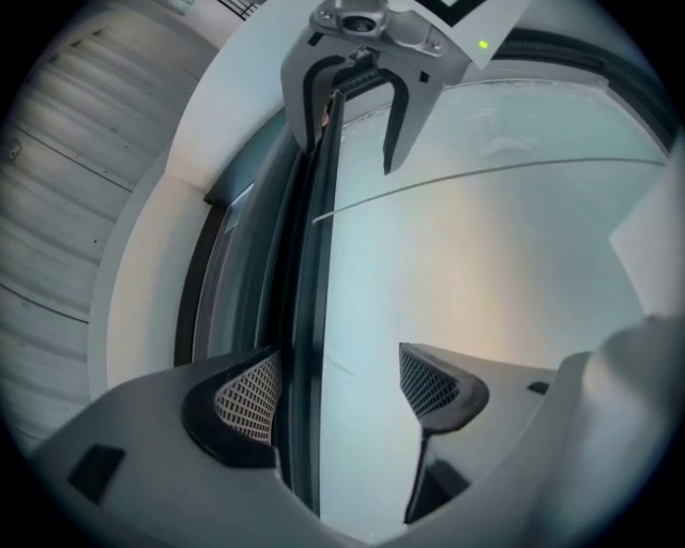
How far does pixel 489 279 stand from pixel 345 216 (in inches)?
7.24

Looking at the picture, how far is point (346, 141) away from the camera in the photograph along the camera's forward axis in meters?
0.28

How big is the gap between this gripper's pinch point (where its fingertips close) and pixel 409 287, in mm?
79

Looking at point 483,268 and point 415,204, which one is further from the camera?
point 415,204

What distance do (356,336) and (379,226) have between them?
4.98 inches

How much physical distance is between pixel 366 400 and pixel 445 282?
13.6cm

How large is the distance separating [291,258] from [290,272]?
1.1cm

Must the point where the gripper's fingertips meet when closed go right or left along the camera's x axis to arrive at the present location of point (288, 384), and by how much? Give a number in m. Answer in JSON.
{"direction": "left", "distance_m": 0.046}

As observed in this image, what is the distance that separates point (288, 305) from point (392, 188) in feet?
0.61

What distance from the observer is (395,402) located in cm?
11.8

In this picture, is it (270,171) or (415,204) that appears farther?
(415,204)

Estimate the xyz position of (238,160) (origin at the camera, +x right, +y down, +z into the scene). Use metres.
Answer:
(-0.368, -0.394, 0.445)

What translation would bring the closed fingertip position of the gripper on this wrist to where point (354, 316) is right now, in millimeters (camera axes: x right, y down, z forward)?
(5, -6, 57)

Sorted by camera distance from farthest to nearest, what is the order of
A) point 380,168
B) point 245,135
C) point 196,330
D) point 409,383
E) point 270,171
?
point 196,330 > point 245,135 > point 380,168 > point 270,171 > point 409,383

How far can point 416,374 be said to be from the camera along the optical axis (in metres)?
0.07

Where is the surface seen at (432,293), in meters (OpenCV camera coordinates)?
(0.084, 0.021, 0.138)

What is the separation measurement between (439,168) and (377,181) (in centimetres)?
8.4

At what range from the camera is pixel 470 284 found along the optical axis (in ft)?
0.40

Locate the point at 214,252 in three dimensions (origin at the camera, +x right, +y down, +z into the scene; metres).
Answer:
(-0.565, -0.086, 0.604)

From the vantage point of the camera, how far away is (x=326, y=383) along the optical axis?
15.7 centimetres

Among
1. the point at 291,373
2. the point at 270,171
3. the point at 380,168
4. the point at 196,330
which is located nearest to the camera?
the point at 291,373

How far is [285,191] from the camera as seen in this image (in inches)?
5.10

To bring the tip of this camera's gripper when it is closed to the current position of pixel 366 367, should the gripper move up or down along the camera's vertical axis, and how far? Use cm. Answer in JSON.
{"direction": "down", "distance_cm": 4.0}

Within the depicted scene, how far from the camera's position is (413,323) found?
0.14 metres

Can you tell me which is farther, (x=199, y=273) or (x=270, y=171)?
(x=199, y=273)

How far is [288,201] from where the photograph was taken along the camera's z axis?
0.13 m

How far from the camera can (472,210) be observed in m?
0.14
